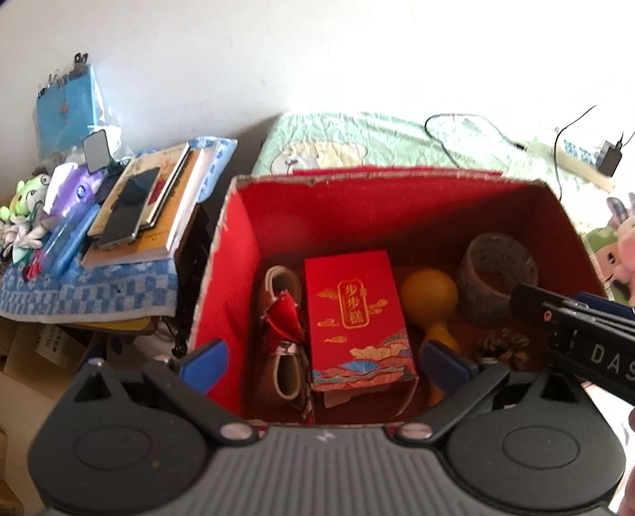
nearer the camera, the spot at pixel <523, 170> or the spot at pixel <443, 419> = The spot at pixel <443, 419>
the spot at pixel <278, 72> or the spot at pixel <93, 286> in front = The spot at pixel <93, 286>
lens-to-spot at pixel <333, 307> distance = 26.6 centimetres
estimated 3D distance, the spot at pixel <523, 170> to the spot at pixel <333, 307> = 45.7 centimetres
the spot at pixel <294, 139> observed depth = 53.7 centimetres
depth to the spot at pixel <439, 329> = 25.4 centimetres
